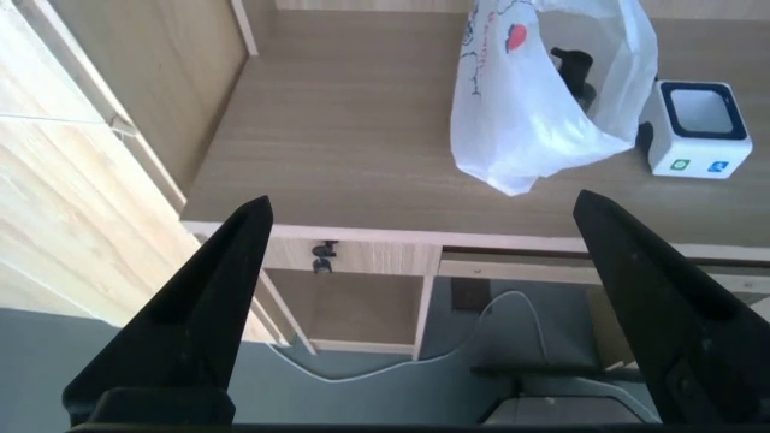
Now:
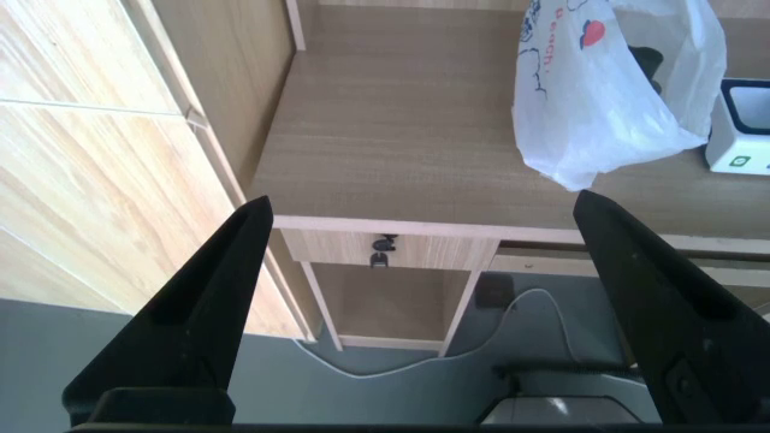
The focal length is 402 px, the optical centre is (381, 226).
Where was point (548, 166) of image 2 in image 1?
[480, 171]
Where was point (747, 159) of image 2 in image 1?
[687, 162]
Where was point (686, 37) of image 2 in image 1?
[622, 40]
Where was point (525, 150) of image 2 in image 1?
[458, 155]
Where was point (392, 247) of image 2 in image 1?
[333, 253]
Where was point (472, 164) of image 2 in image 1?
[413, 169]
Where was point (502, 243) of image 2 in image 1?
[445, 249]
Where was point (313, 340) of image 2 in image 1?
[286, 345]
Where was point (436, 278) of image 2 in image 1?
[409, 281]
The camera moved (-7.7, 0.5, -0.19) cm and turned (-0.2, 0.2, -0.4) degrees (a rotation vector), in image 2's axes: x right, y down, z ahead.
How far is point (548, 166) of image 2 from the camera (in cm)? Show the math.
Same point in image 1: (480, 171)
Lens distortion: small
Corrected for the turn = (480, 171) rotated by (0.2, -0.2, 0.4) degrees = (479, 170)
Parallax in x = 479 - 548 = -69 px
Pixels from centre = 479 - 381 = 98 px
Depth = (focal length * move right - pixels from centre * move ahead) / parallax = (402 * (-7.7) - 98 * (-0.19)) / (-69) = (-3095.4 - (-18.62)) / (-69) = -3076.78 / (-69) = 44.6 cm
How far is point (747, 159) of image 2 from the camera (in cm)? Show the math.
Same point in image 1: (687, 162)
Lens distortion: small
Corrected for the turn = (687, 162) rotated by (0.2, -0.2, 0.4) degrees = (685, 163)
Parallax in x = 685 - 747 = -62 px
Pixels from centre = 685 - 381 = 304 px
Depth = (focal length * move right - pixels from centre * move ahead) / parallax = (402 * (-7.7) - 304 * (-0.19)) / (-62) = (-3095.4 - (-57.76)) / (-62) = -3037.64 / (-62) = 49.0 cm
